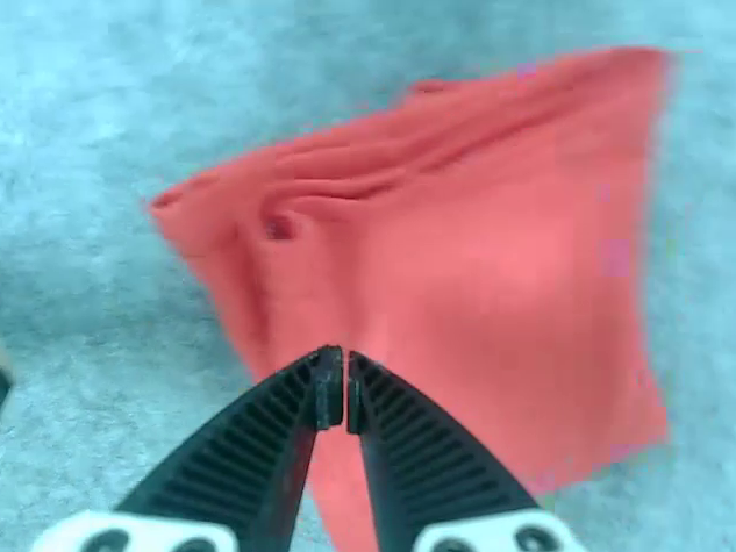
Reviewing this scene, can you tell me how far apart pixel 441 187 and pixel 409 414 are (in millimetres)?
99

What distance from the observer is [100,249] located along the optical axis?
19.0cm

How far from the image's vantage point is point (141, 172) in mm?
182

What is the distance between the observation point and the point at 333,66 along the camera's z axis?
172 mm

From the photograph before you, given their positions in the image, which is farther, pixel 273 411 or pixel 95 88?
pixel 95 88

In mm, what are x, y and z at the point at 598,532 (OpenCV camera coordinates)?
(106, 118, 239)

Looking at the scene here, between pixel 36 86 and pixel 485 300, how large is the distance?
170 mm

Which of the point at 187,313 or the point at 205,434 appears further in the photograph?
the point at 187,313

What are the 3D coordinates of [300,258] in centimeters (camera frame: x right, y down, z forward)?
(-2.4, -0.6, 18.4)

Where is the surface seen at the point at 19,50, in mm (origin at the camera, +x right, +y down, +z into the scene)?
(-110, -71, 168)

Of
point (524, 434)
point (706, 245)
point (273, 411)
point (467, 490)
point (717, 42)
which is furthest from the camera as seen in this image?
point (524, 434)

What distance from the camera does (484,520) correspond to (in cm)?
7.7

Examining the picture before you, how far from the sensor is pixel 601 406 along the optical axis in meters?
0.217

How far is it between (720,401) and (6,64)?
11.61 inches

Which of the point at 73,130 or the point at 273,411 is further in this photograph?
the point at 73,130

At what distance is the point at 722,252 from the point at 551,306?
0.067 metres

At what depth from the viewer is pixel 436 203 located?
0.614ft

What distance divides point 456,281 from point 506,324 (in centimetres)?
2.8

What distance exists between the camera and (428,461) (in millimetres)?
93

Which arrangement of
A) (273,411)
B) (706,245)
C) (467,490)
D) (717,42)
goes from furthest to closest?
(706,245) → (717,42) → (273,411) → (467,490)

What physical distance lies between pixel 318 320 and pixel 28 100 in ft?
0.389

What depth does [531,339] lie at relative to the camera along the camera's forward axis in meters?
0.207

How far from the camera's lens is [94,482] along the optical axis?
0.222m
